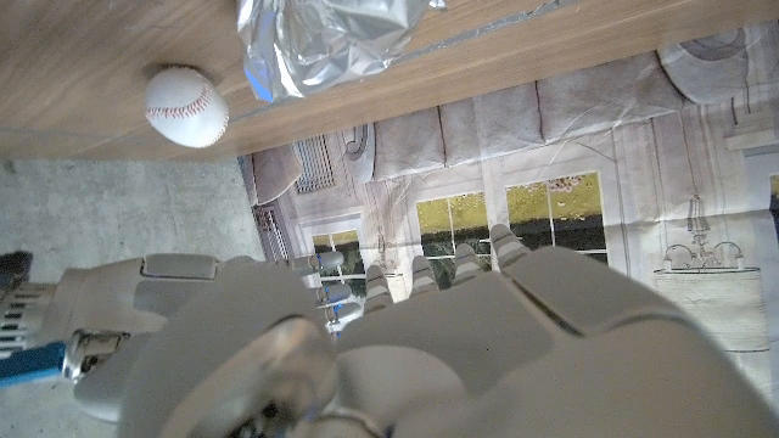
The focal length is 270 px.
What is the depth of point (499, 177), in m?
0.55
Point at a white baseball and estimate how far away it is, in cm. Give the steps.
Position in the image: (186, 106)
Edges: (159, 133), (211, 82)
Size in the image = √((211 − 159)² + (133 − 82)²) = 73 px
Physical size ≈ 7.0 cm
Distance from the camera = focal length × physical size / size in the image = 270 × 7.0 / 73 = 25.9 cm
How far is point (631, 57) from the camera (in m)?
0.44
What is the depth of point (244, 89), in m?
0.35
